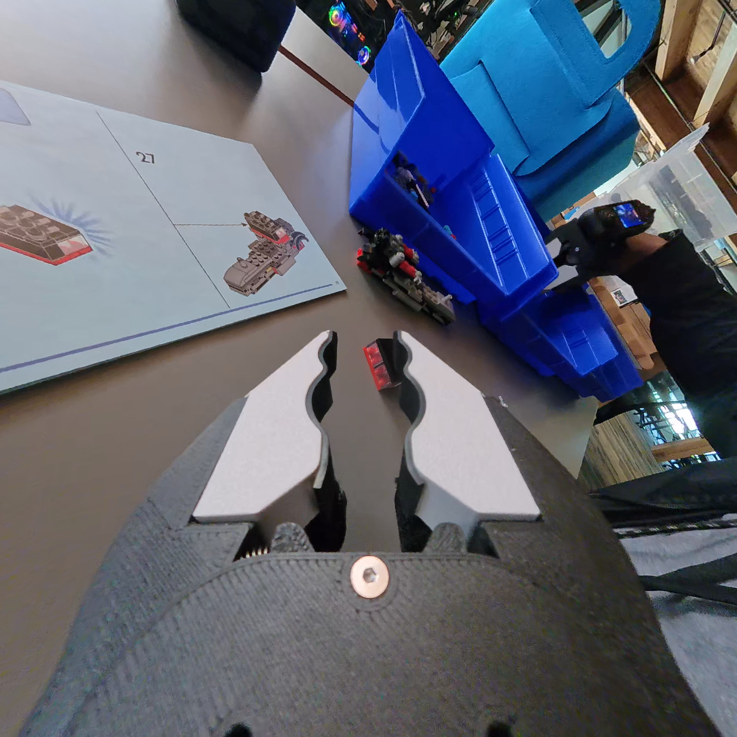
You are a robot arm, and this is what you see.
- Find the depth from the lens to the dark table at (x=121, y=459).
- 104 millimetres
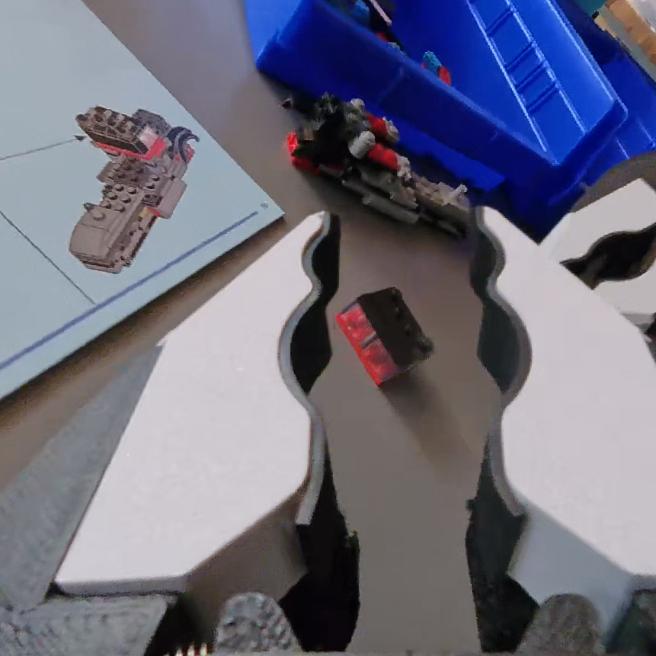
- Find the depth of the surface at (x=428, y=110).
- 322 millimetres
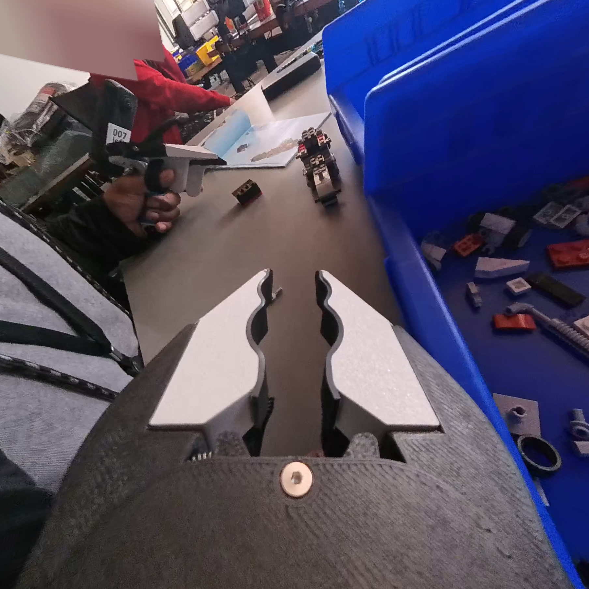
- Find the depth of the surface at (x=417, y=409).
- 67 millimetres
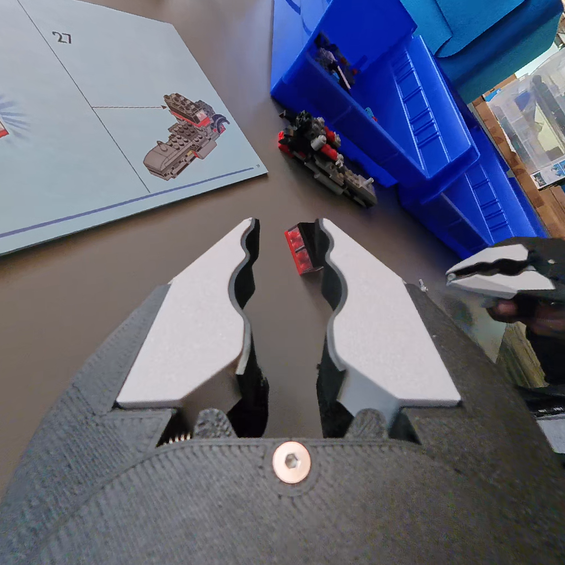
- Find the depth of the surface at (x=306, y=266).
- 205 millimetres
